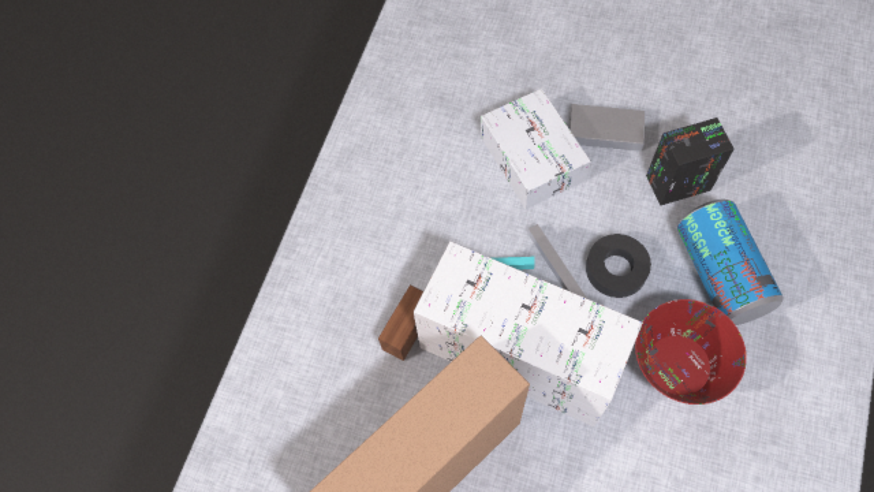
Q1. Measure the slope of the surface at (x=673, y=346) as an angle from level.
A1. about 0 degrees

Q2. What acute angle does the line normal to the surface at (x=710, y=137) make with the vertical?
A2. about 0 degrees

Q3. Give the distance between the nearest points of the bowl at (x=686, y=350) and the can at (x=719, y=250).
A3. about 1 cm

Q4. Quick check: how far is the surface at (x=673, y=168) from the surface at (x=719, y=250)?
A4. about 10 cm

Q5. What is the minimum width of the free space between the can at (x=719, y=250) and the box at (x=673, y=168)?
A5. about 4 cm

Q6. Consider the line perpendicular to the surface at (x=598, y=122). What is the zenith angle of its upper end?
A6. about 0 degrees

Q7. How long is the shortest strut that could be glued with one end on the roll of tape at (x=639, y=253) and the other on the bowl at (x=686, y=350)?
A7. about 5 cm

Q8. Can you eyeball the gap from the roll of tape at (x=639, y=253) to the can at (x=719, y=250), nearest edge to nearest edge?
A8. about 4 cm

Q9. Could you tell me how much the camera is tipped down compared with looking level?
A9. about 66 degrees

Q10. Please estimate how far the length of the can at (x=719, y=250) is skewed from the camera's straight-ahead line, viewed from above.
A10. about 12 degrees

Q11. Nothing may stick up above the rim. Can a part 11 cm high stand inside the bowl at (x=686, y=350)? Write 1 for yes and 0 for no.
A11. 0

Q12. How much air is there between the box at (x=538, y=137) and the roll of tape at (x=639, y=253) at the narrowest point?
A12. about 8 cm

